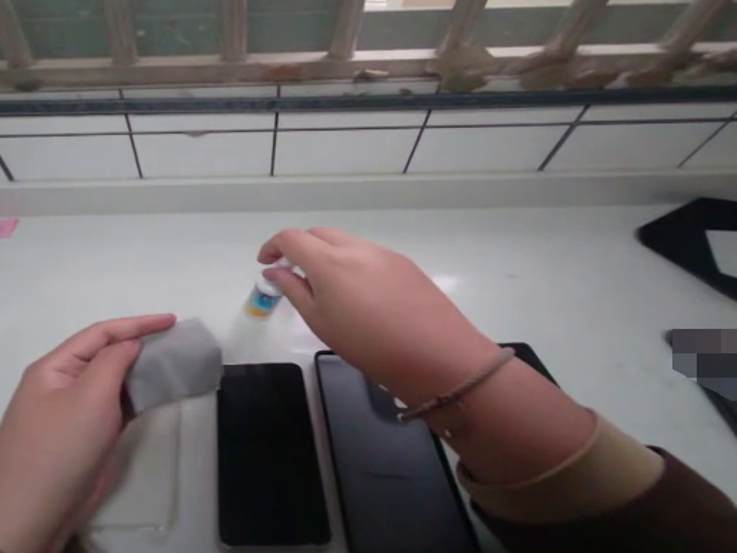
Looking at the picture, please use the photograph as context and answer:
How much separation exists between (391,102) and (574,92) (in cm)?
17.0

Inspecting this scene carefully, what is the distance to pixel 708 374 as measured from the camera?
47.7 cm

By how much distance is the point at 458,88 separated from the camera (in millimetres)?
446

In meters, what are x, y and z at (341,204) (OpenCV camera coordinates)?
(-0.029, -0.109, 0.537)

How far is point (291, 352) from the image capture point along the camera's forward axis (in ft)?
1.332

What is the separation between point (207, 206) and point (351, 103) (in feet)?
0.683

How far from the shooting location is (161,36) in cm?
40.8

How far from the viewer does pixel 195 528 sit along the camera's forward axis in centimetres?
30.4

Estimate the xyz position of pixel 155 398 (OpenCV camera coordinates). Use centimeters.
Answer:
(-13.4, 10.7, 29.0)

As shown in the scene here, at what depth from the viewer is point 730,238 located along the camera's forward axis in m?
0.562

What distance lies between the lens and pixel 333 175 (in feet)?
1.696

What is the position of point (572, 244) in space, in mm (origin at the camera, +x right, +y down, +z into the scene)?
(208, -52, 596)

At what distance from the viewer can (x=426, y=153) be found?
1.761ft

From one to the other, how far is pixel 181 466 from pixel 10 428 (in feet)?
0.447

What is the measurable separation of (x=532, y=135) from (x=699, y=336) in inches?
11.06

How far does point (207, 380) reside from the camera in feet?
1.029
